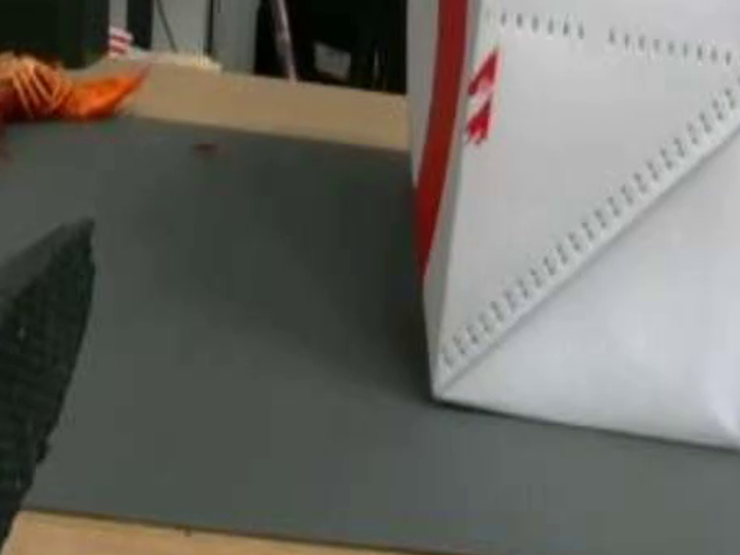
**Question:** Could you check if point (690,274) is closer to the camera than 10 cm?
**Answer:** No.

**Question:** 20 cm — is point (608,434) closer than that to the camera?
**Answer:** No.

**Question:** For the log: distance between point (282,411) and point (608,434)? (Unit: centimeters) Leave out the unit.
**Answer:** 10.4

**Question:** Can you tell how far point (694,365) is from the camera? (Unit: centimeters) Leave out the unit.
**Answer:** 25.4

